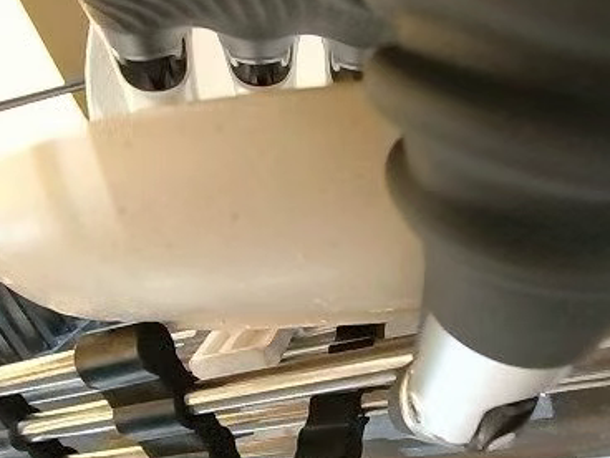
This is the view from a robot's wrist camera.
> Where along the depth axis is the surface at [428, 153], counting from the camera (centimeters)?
Roughly 6.3 centimeters.
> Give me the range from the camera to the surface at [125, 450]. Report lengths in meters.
Roughly 0.135 meters.
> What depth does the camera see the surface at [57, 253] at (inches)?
Roughly 4.2 inches.
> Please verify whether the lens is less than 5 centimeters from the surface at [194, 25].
Nope.
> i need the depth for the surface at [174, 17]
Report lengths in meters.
Roughly 0.091 meters.
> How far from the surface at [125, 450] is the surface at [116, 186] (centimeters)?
Roughly 7.9 centimeters.
